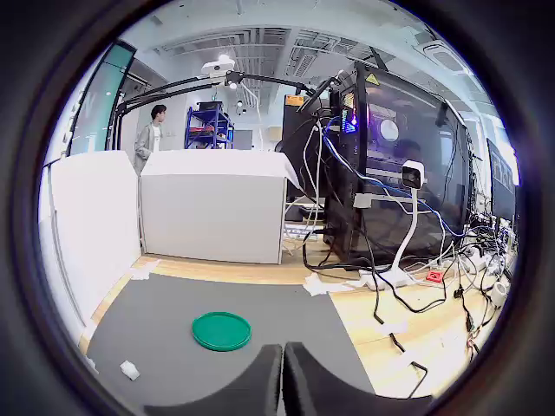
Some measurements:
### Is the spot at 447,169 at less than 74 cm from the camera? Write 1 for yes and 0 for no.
1

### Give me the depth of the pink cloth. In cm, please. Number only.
Not in this picture

